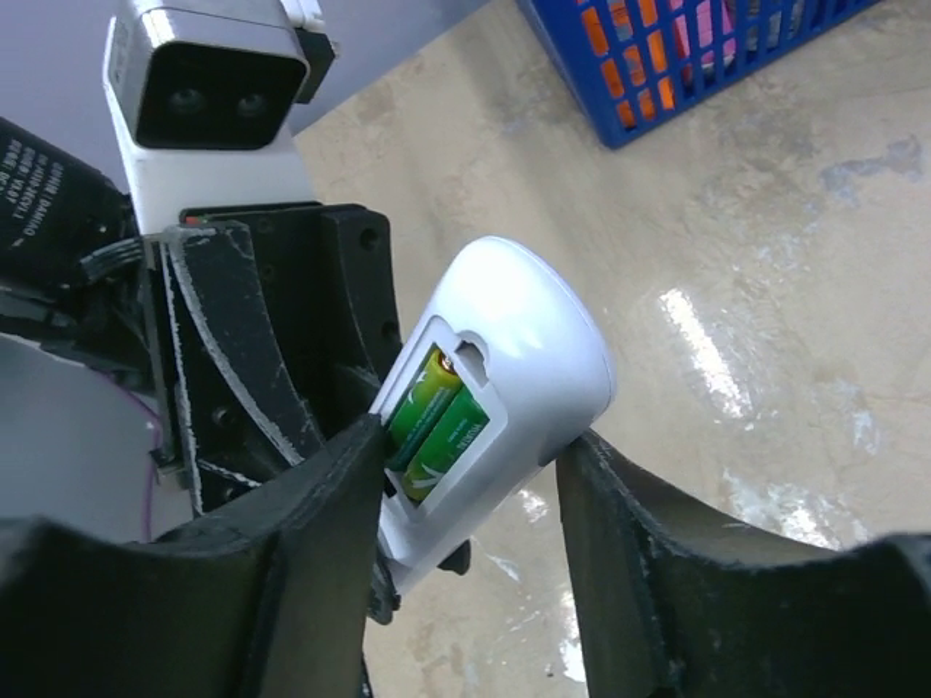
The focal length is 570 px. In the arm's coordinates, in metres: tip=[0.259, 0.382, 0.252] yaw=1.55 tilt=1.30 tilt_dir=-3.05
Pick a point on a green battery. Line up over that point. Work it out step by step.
Green battery: pixel (463, 420)
Going straight down, the gripper lands at: (624, 524)
Gap right in the image ≈ 0.008 m (measured in the arm's xy plane; from this camera angle, the point appears left of the landing spot)
Gap up in the image ≈ -0.006 m (measured in the arm's xy plane; from this camera angle, the point appears above the landing spot)
Image right, in the arm's axes = (cos(yaw), sin(yaw)) = (cos(1.55), sin(1.55)) = (0.021, 1.000)
Image up, in the arm's axes = (-sin(yaw), cos(yaw)) = (-1.000, 0.021)
Move = gap right × image right + gap up × image up = 0.008 × (0.021, 1.000) + (-0.006) × (-1.000, 0.021) = (0.006, 0.008) m
Goal = tip + move = (0.259, 0.382) + (0.006, 0.008) = (0.265, 0.390) m
Length of the move = √(0.006² + 0.008²) = 0.010 m
Already lined up (within 0.02 m)? 0.010 < 0.02, so yes
